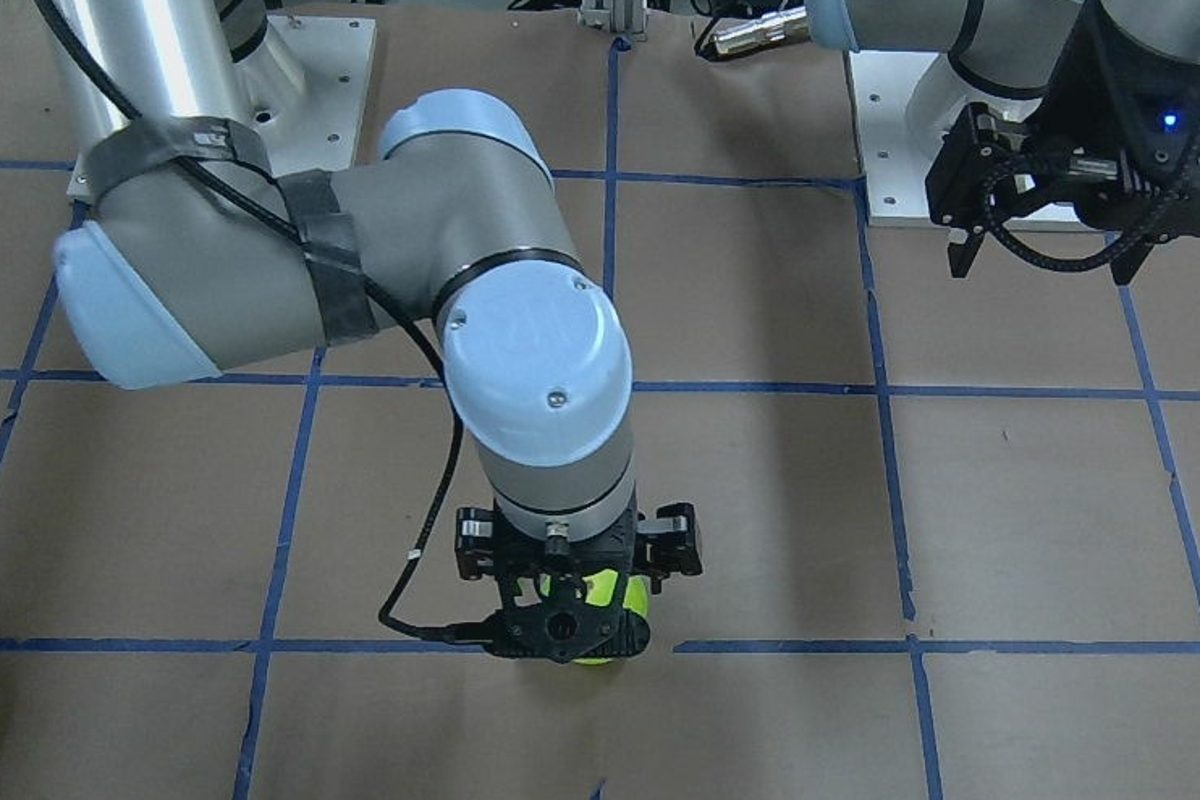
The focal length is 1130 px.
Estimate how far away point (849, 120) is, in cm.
113.7
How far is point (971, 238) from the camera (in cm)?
58.7
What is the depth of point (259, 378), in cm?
95.2
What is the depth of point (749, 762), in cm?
81.2
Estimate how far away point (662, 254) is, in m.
1.04
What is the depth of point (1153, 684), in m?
0.86
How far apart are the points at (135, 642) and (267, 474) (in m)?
0.16
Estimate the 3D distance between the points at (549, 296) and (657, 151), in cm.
68.6
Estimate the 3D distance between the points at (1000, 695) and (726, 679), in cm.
20.6
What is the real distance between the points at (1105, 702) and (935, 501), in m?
0.20
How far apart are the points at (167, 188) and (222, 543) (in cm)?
45.4
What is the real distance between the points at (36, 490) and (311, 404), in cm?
22.1
